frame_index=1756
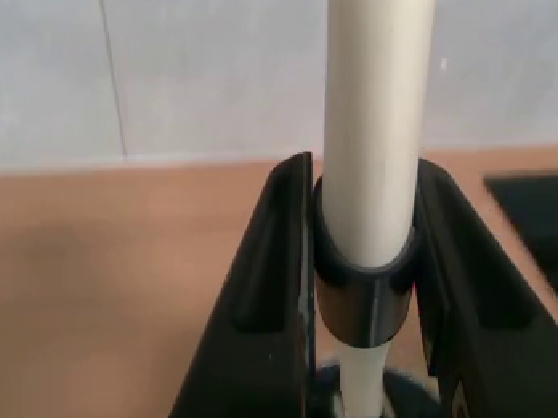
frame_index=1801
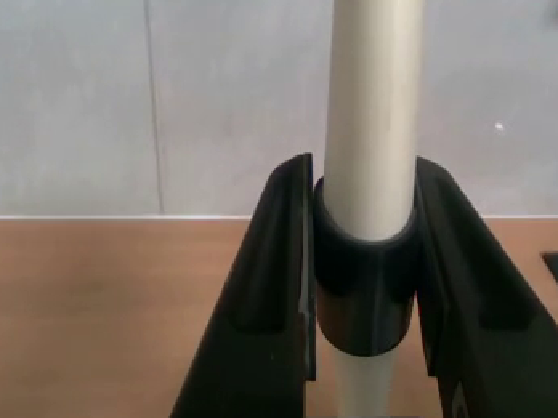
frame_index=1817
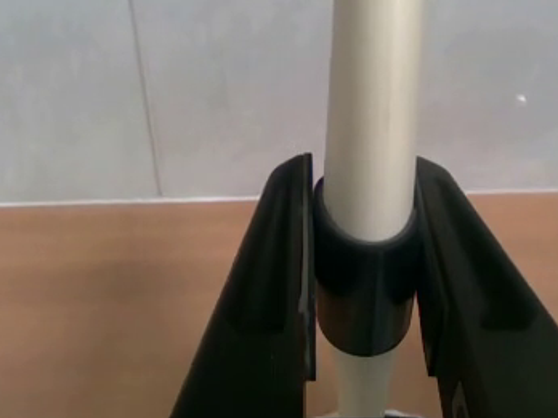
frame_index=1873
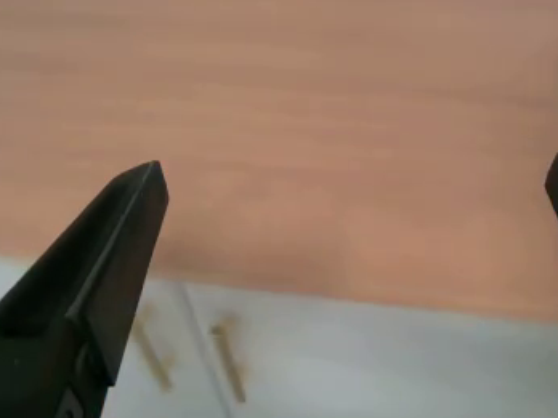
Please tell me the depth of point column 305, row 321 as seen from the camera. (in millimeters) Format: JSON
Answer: {"answer_mm": 429}
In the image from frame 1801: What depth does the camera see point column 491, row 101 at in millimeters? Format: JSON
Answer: {"answer_mm": 617}
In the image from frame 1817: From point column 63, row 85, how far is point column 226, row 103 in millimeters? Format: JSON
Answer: {"answer_mm": 167}
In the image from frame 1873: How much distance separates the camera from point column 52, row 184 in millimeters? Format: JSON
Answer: {"answer_mm": 470}
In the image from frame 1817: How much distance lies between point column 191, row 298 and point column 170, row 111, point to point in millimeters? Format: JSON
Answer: {"answer_mm": 205}
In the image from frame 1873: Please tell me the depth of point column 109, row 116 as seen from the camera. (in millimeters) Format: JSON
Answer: {"answer_mm": 532}
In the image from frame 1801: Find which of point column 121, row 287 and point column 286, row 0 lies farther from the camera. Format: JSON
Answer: {"answer": "point column 121, row 287"}
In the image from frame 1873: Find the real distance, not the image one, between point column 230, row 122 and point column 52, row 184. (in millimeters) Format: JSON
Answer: {"answer_mm": 169}
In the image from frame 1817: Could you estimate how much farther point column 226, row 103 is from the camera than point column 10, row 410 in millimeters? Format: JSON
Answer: {"answer_mm": 134}
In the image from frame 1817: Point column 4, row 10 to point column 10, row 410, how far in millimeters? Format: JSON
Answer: {"answer_mm": 353}
